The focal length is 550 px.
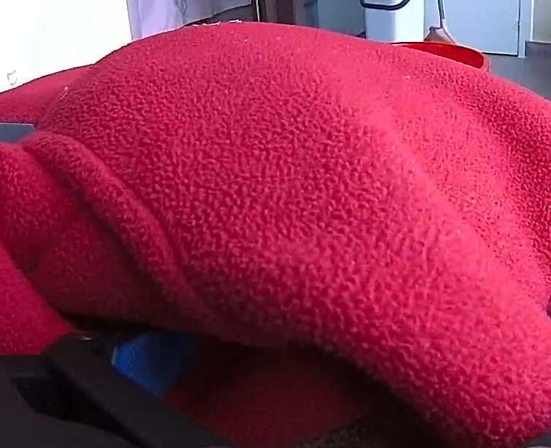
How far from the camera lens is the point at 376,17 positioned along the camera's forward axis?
1.88 metres

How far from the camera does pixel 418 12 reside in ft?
6.24

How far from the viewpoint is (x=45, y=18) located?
0.78 m

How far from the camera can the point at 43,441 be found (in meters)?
0.06

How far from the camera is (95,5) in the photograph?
86.0 centimetres

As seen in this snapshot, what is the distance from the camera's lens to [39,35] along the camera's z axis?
778 mm
